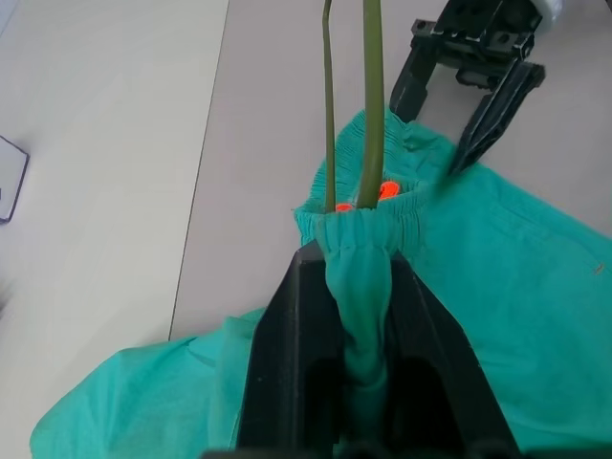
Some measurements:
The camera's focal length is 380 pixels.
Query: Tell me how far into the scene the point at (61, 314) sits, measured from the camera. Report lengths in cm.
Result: It's about 32.0 centimetres away.
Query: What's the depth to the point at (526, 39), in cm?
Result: About 21.0 centimetres from the camera.
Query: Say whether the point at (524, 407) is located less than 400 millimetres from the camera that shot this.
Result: yes
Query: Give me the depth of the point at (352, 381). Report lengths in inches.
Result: Estimated at 2.4 inches.
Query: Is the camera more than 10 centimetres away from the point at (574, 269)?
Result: yes
